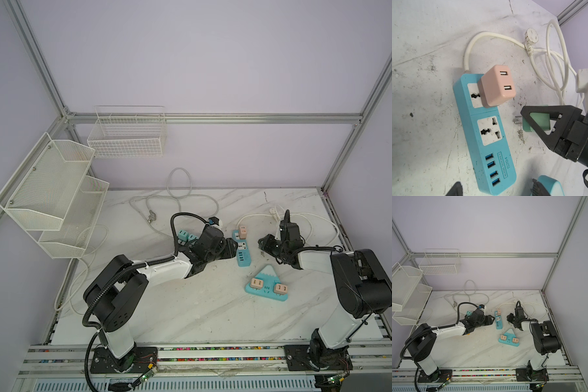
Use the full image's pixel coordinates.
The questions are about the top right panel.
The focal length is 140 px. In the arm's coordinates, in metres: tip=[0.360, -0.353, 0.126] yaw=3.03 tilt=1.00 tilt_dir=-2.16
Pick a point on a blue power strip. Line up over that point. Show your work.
Blue power strip: pixel (491, 149)
Where the gripper would land: (450, 182)
Offset right in the image ≈ 0.041 m
Offset up in the image ≈ 0.038 m
Image right, in the arm's axes = (cos(yaw), sin(yaw)) = (cos(3.03), sin(3.03)) = (-0.994, 0.111)
Image up, in the arm's axes = (-sin(yaw), cos(yaw)) = (-0.111, -0.994)
Move = offset right * image right + offset up * image up = 0.041 * (-0.994, 0.111) + 0.038 * (-0.111, -0.994) = (-0.045, -0.033) m
Goal = tip + move = (0.360, -0.353) + (-0.045, -0.033) = (0.315, -0.386) m
Length of the move = sqrt((-0.045)^2 + (-0.033)^2) = 0.056 m
Already lined up (within 0.02 m)? 0.056 >= 0.02, so no
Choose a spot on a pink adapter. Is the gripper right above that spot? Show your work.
Pink adapter: pixel (497, 88)
Where the gripper would land: (450, 182)
Offset right in the image ≈ 0.020 m
Offset up in the image ≈ 0.099 m
Image right, in the arm's axes = (cos(yaw), sin(yaw)) = (cos(3.03), sin(3.03)) = (-0.994, 0.111)
Image up, in the arm's axes = (-sin(yaw), cos(yaw)) = (-0.111, -0.994)
Move = offset right * image right + offset up * image up = 0.020 * (-0.994, 0.111) + 0.099 * (-0.111, -0.994) = (-0.031, -0.096) m
Goal = tip + move = (0.360, -0.353) + (-0.031, -0.096) = (0.329, -0.449) m
Length of the move = sqrt((-0.031)^2 + (-0.096)^2) = 0.101 m
Lined up (within 0.02 m)? 0.101 >= 0.02, so no
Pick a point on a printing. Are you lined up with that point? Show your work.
Printing: pixel (505, 164)
Where the gripper would land: (450, 182)
Offset right in the image ≈ 0.064 m
Offset up in the image ≈ 0.019 m
Image right, in the arm's axes = (cos(yaw), sin(yaw)) = (cos(3.03), sin(3.03)) = (-0.994, 0.111)
Image up, in the arm's axes = (-sin(yaw), cos(yaw)) = (-0.111, -0.994)
Move = offset right * image right + offset up * image up = 0.064 * (-0.994, 0.111) + 0.019 * (-0.111, -0.994) = (-0.066, -0.012) m
Goal = tip + move = (0.360, -0.353) + (-0.066, -0.012) = (0.294, -0.365) m
Length of the move = sqrt((-0.066)^2 + (-0.012)^2) = 0.067 m
Lined up (within 0.02 m)? 0.067 >= 0.02, so no
